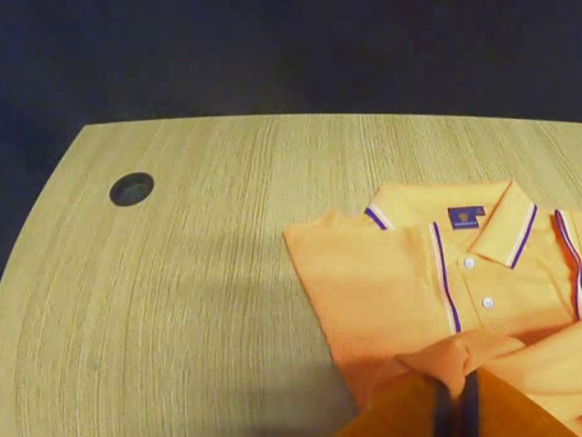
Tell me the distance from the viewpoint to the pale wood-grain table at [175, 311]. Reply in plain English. Relative to the camera, the pale wood-grain table at [175, 311] sits at a depth of 35.1 cm.
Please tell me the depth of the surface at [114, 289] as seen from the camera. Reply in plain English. The camera is separated from the surface at [114, 289] by 37.4 cm.
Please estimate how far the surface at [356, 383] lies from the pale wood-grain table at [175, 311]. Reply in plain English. The distance of the surface at [356, 383] from the pale wood-grain table at [175, 311] is about 17.2 cm.
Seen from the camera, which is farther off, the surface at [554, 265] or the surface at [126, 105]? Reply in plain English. Between the surface at [126, 105] and the surface at [554, 265], the one that lies farther from the camera is the surface at [126, 105].
